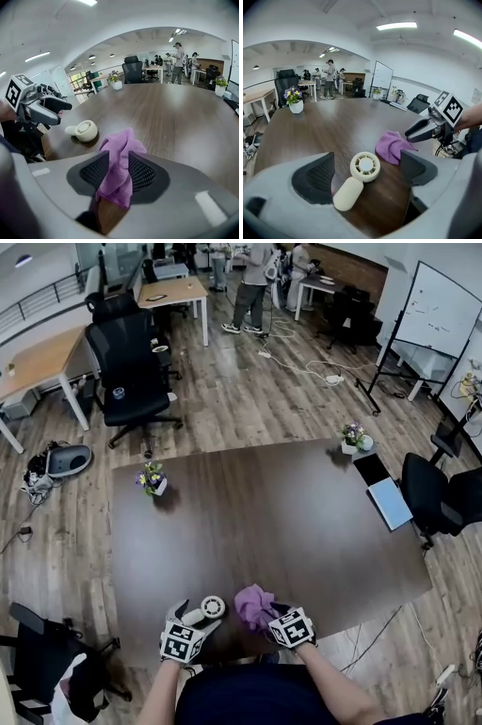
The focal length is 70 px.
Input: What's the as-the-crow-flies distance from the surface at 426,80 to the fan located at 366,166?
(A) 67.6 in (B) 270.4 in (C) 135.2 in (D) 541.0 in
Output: C
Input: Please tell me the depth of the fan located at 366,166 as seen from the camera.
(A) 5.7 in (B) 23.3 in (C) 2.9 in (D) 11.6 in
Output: A
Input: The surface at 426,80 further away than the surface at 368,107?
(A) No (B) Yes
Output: B
